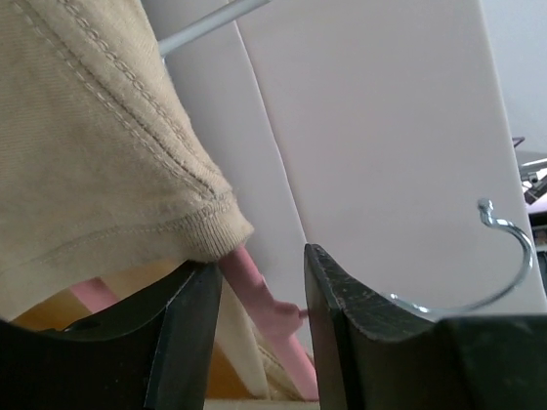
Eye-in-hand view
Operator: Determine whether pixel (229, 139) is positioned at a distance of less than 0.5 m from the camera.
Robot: no
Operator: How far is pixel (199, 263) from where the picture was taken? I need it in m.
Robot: 0.120 m
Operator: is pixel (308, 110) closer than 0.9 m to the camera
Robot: yes
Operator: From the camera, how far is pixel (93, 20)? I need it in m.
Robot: 0.116 m
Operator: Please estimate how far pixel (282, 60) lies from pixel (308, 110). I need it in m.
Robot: 0.098 m
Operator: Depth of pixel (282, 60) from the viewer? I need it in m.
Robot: 0.671 m
